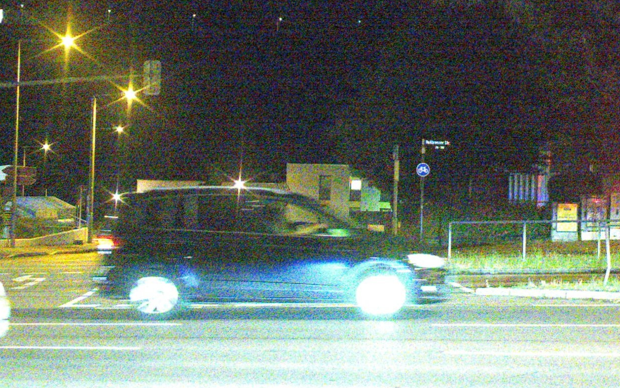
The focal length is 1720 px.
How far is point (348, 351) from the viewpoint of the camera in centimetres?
1722

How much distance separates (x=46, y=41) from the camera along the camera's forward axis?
68.6m

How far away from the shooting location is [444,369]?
51.7ft

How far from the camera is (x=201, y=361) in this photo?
16.2 meters

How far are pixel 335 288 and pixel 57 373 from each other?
21.4 feet

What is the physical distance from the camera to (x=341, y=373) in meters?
15.4

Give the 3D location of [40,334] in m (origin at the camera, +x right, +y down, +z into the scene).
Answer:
(-2.99, 1.55, 19.16)

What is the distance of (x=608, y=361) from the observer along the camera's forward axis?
54.3ft

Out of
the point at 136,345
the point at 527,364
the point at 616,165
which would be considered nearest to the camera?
the point at 527,364

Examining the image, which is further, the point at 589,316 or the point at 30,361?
the point at 589,316

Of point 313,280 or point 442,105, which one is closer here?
point 313,280

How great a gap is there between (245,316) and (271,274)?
36.2 inches

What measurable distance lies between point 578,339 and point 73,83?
3572 cm

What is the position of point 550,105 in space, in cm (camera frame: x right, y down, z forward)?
(827, -303, 5883)

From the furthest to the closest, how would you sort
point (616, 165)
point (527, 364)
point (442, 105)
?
1. point (442, 105)
2. point (616, 165)
3. point (527, 364)

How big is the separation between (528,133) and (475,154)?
209 cm

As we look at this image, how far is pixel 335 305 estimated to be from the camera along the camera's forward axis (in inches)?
819

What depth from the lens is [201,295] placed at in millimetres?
21108

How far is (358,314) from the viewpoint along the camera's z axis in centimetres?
2087

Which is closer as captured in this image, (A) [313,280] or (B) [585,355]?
(B) [585,355]

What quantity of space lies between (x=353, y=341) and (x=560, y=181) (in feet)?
149

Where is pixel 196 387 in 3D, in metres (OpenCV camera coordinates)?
(-0.92, 1.56, 13.98)

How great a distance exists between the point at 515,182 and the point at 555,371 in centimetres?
5592
